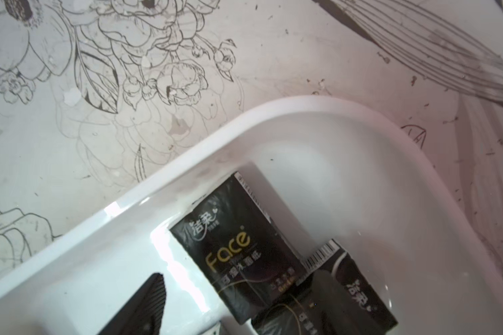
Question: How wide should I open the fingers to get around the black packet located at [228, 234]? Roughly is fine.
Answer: Around 2 in

